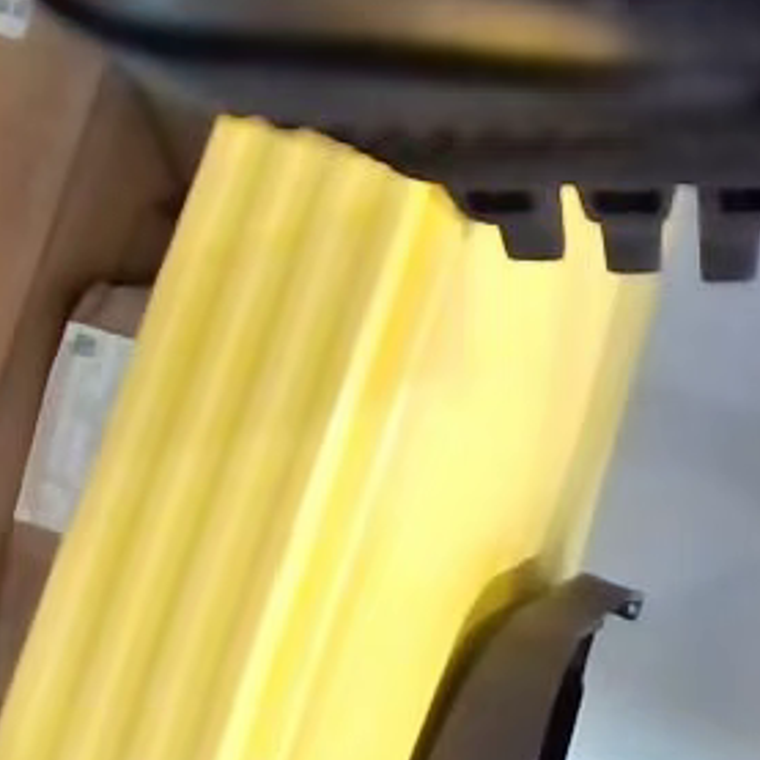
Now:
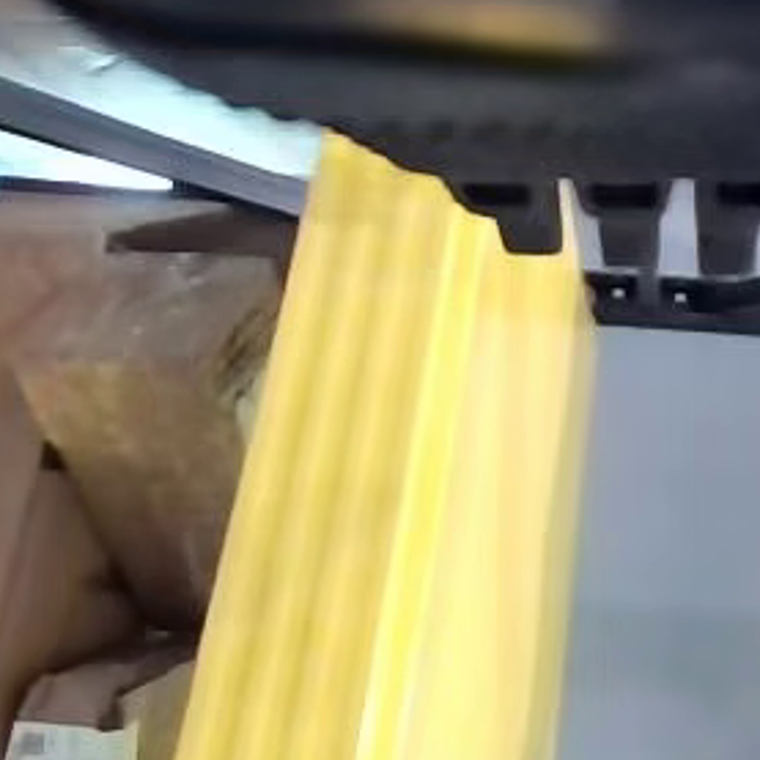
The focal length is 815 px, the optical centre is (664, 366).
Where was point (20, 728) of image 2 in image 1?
[73, 328]
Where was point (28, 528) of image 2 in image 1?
[93, 130]
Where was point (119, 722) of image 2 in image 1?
hidden
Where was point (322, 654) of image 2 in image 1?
[327, 188]
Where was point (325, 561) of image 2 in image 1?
hidden
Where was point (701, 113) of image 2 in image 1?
on the gripper
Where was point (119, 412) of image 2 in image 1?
hidden
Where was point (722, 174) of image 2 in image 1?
on the gripper
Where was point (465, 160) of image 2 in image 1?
on the gripper
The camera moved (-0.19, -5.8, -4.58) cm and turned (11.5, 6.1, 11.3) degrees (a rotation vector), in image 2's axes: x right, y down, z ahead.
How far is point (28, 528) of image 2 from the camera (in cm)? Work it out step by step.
Same point in image 1: (93, 130)
Lens distortion: small
With the camera's turn undone = (93, 130) rotated by (-11.5, -6.1, -11.3) degrees = (-53, 417)
Shift in y = 417 − 528 = -111 px
Pixels from centre = 417 − 366 = 51 px
Depth = (focal length × move down − pixels from centre × move ahead) / shift = (815 × (-5.8) − 51 × (-4.58)) / (-111) = (-4727 − (-233.58)) / (-111) = -4493.42 / (-111) = 40.5 cm
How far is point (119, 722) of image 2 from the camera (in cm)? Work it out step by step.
Same point in image 1: hidden, so can't triangulate
Depth ≈ 40.7 cm
